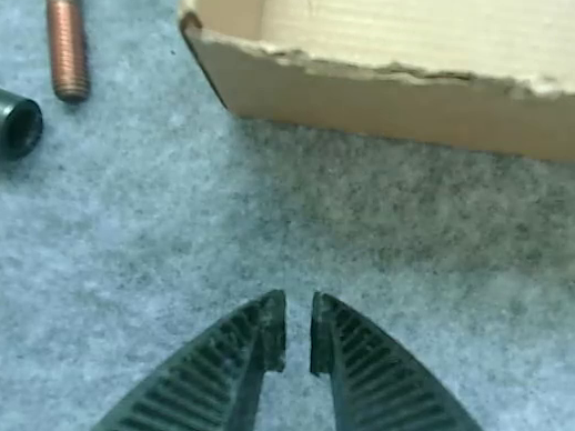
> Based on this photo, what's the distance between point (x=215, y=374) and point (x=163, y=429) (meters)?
0.015m
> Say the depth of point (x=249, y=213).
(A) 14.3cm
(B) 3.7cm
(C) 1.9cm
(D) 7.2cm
A
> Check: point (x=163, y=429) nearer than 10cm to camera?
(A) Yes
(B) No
A
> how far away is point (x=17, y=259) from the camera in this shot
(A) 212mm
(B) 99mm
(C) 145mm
C
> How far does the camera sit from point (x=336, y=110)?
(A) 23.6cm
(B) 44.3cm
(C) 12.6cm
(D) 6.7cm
C
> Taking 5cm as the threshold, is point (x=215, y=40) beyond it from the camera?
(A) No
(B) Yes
B
